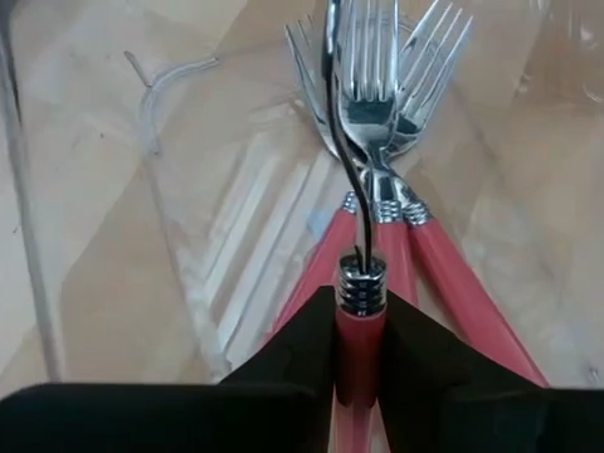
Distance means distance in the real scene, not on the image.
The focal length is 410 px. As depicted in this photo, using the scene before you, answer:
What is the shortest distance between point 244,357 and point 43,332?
0.080 m

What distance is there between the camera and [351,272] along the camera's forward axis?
79 millimetres

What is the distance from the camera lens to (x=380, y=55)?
0.177 meters

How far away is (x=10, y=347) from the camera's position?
15.8 centimetres

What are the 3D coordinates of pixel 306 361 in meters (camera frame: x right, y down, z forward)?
(0.001, 0.021, 0.064)

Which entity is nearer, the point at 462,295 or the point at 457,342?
the point at 457,342

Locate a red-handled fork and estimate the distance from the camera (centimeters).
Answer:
[360,296], 7.9 centimeters

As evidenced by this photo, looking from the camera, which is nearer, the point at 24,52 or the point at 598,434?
the point at 598,434

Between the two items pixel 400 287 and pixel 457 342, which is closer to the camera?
pixel 457 342

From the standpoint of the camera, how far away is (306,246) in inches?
6.71

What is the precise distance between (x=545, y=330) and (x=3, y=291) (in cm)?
22.0

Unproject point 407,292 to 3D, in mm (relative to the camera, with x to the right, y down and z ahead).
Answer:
(40, 25, 153)

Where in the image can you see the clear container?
(24, 253)

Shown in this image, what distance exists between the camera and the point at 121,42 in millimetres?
197

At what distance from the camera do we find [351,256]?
0.268 feet

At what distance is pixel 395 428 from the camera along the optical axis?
0.257 ft

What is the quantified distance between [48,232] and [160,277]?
5.2 cm

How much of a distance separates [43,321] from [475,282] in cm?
17.0

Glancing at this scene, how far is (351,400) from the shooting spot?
0.284 feet
